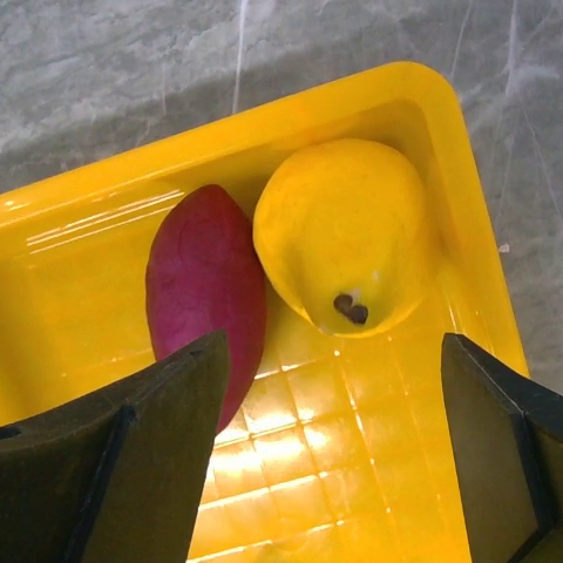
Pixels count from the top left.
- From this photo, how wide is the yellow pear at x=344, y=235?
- From the image, the width of the yellow pear at x=344, y=235 is estimated at 0.063 m.
